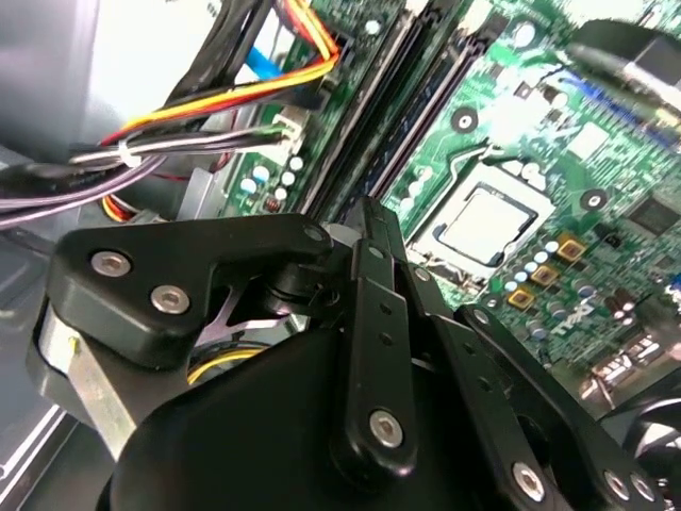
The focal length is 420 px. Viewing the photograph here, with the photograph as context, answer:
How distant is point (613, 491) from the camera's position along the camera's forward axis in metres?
0.08

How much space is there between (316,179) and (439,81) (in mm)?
66

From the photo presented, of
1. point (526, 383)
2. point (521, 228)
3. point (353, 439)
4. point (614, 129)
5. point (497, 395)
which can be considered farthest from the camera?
point (521, 228)

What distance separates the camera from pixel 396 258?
0.14m

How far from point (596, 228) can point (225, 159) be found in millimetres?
189

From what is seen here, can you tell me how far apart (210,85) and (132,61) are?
9.4 cm

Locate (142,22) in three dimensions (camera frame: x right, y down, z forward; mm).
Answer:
(-91, -106, 193)

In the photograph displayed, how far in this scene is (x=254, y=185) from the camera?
0.20 meters

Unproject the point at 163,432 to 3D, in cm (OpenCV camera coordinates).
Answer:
(-2.4, 2.4, 5.7)

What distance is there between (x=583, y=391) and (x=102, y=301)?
26.7cm

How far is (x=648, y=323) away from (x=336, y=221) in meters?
0.18

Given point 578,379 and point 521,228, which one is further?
point 578,379

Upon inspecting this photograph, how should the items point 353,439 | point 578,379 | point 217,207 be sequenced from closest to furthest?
point 353,439
point 217,207
point 578,379

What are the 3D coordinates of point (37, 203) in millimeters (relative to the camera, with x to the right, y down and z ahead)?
(-104, -17, 143)

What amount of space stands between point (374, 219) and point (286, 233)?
0.05 metres

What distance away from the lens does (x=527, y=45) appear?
166mm

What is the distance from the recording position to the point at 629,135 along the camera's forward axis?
0.18 metres

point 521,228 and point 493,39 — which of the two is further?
point 521,228

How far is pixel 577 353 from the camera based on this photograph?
0.836ft

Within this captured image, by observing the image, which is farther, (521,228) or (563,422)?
(521,228)

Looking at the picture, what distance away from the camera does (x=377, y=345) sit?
3.23 inches

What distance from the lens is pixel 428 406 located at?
8.4cm

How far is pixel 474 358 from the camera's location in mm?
92
